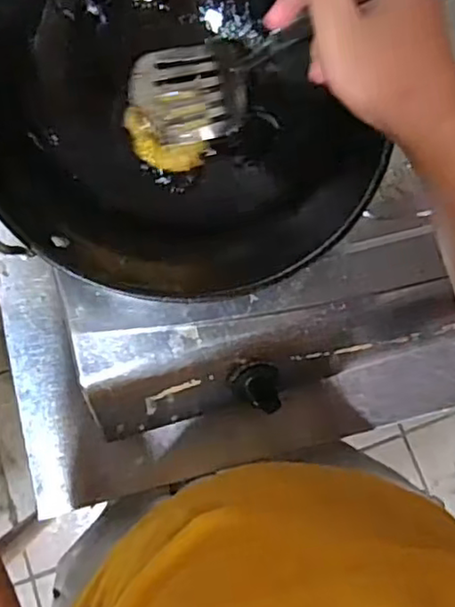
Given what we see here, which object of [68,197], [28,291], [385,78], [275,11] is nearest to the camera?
[385,78]

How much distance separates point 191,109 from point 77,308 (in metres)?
0.187

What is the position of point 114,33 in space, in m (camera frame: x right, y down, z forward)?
(-0.090, -0.216, 0.493)

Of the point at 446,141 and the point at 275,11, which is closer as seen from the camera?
the point at 446,141

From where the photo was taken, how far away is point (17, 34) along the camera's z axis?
17.64 inches

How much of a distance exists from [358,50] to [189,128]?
0.712 feet

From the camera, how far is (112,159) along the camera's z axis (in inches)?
19.98

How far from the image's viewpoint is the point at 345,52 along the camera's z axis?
0.329 metres

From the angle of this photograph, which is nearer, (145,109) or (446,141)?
(446,141)

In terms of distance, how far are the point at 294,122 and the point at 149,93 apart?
12.3 centimetres

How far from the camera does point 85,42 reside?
0.482 m

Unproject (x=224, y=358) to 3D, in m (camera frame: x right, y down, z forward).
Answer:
(-0.003, 0.044, 0.547)

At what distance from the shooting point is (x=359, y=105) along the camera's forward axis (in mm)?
337

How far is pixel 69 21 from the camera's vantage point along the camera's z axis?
47.2 centimetres

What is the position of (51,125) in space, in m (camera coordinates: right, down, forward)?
(-0.135, -0.136, 0.475)

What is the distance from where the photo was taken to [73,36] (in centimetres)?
47.6

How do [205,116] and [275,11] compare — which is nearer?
[275,11]

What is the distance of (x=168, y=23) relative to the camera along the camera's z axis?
0.504 m

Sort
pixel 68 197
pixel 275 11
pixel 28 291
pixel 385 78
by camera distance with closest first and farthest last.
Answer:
pixel 385 78
pixel 275 11
pixel 68 197
pixel 28 291

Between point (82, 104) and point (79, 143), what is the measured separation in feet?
0.103

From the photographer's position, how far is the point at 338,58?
0.331m

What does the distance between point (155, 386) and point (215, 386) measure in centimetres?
5.3

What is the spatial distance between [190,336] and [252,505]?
0.164m
